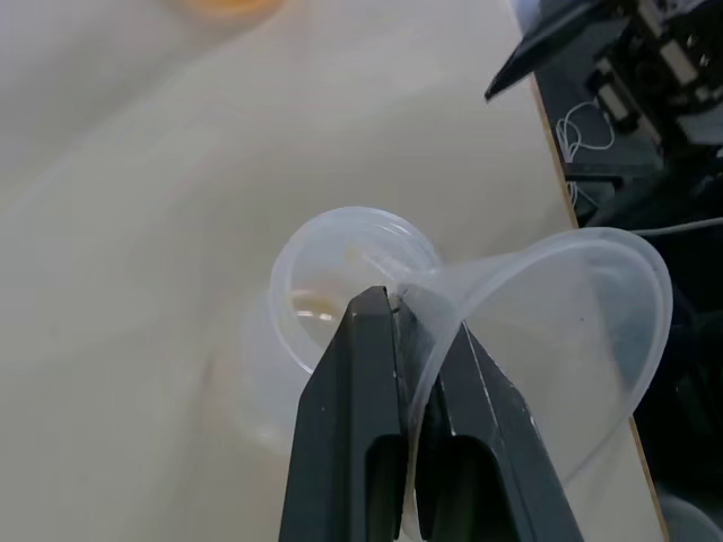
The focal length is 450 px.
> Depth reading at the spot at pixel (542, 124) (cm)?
33.6
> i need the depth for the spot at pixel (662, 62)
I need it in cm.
18.0
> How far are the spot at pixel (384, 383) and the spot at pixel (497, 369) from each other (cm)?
1.9
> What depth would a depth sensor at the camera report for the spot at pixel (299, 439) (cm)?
6.1
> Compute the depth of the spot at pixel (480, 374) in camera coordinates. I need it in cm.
6.7
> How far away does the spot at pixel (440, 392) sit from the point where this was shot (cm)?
6.4
